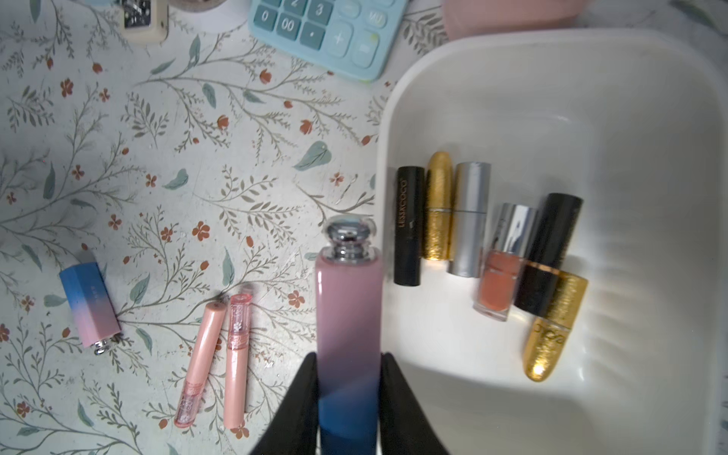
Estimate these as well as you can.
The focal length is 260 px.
1. Guess how far the white storage box at <590, 118> is from the lens. No need to be exact. Tell me briefly.
Along the camera's viewing axis, the white storage box at <590, 118> is 170 mm out.
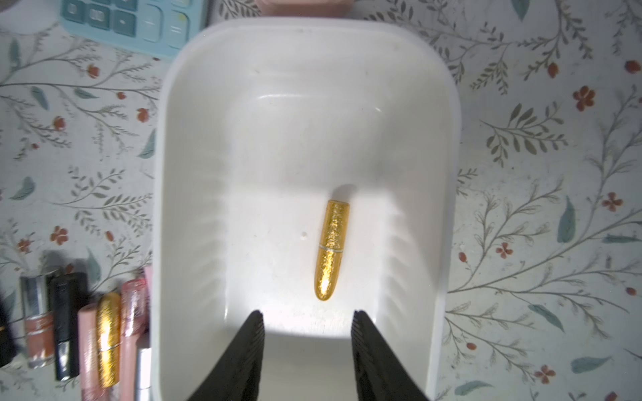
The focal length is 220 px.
2. Guess how far the box at <194, 156> is from the lens. No need to be exact. Tell me briefly.
Along the camera's viewing axis, the box at <194, 156> is 151 mm out.
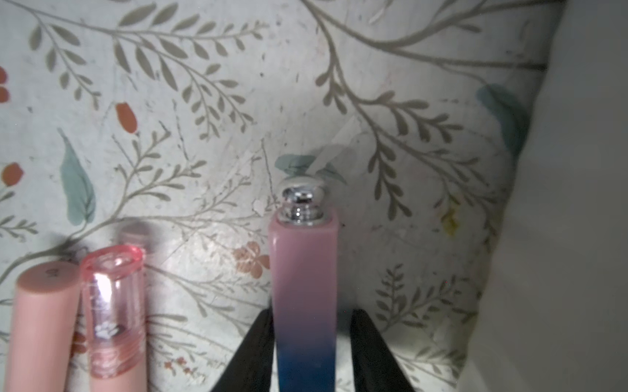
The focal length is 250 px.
3. Guess how far the surface at <252, 135> is from the lens. No need to be exact. Tell me briefly.
Along the camera's viewing axis, the surface at <252, 135> is 82 mm out.
